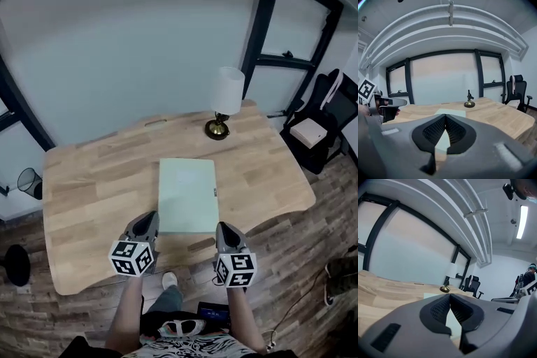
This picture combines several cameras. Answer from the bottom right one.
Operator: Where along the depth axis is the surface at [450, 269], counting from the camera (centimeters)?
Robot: 61.2cm
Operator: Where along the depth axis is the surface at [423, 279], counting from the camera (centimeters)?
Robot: 103.2cm
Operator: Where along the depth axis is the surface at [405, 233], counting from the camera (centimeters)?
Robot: 62.6cm
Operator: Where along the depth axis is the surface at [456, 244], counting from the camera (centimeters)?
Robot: 135.1cm
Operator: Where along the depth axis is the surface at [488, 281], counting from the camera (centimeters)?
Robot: 203.5cm
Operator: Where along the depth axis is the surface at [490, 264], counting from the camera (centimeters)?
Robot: 216.3cm
